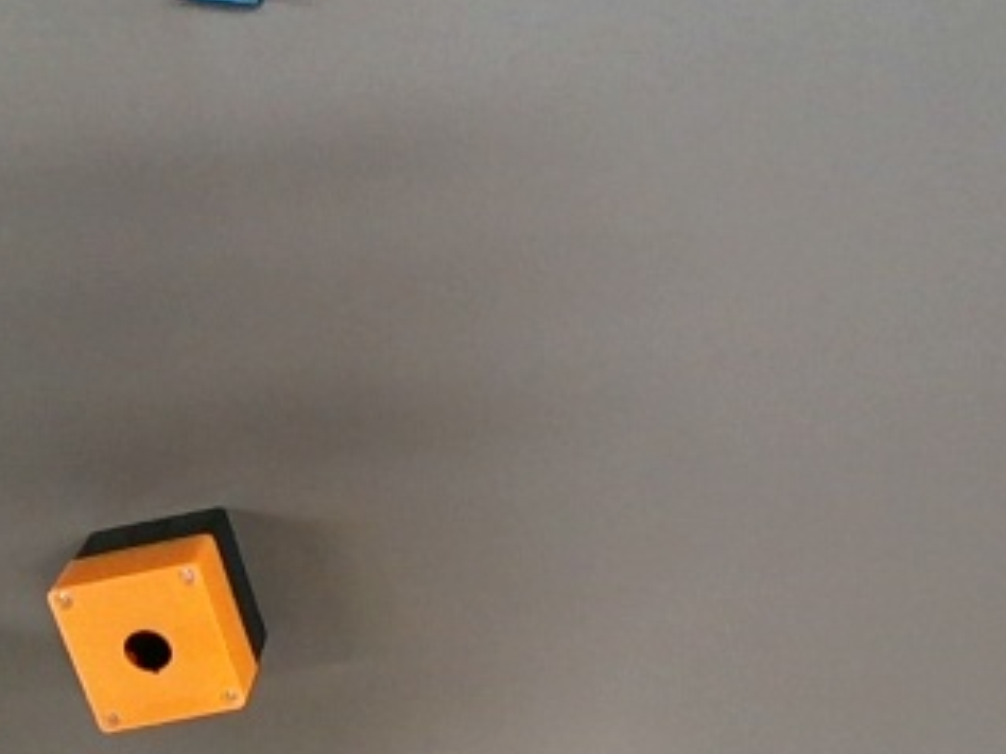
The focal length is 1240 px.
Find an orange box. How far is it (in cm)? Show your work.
Position in the image: (154, 606)
Edges: (139, 527), (178, 720)
Apparent size = √((178 - 139)² + (720 - 527)²) = 197 px
True size ≈ 9.5 cm
Depth = focal length · true size / apparent size = 1240 · 9.5 / 197 = 59.8 cm
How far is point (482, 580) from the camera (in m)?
0.626
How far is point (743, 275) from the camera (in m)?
0.568
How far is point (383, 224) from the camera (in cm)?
55.5
